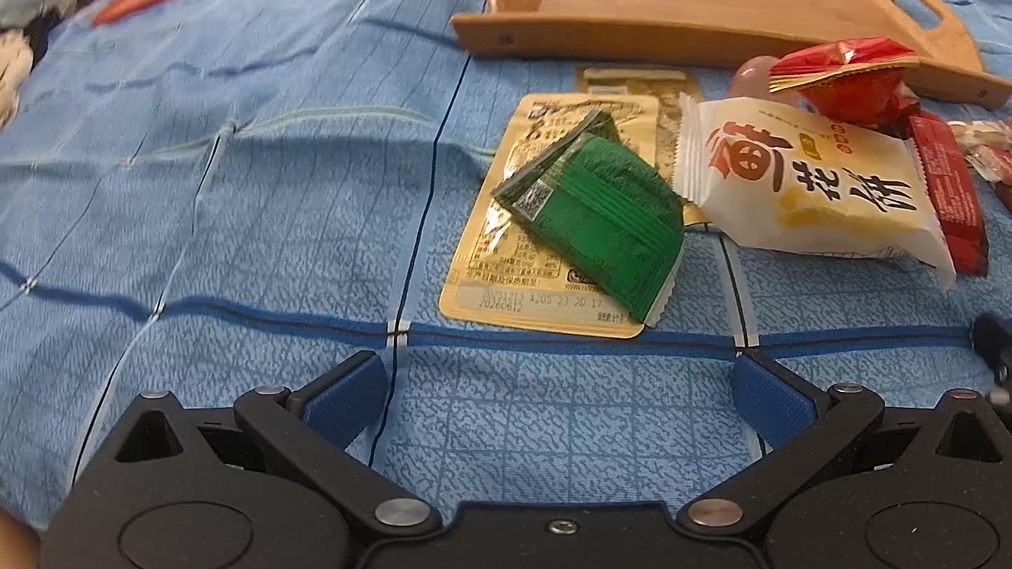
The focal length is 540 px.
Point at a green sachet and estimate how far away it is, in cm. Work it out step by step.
Location: (601, 222)
Edges: (566, 260), (662, 177)
Size in pixels = √((662 - 566)² + (260 - 177)²) = 127 px
Actual size ≈ 4.0 cm
Depth = focal length · actual size / size in pixels = 540 · 4.0 / 127 = 17.0 cm
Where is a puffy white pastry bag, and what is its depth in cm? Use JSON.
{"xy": [816, 186], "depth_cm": 16.1}
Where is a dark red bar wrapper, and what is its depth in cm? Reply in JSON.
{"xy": [948, 193], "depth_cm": 18.4}
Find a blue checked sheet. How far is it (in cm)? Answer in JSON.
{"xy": [209, 179], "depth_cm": 19.6}
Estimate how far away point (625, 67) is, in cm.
28.3
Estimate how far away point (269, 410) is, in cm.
7.9
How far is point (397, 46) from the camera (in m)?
0.282
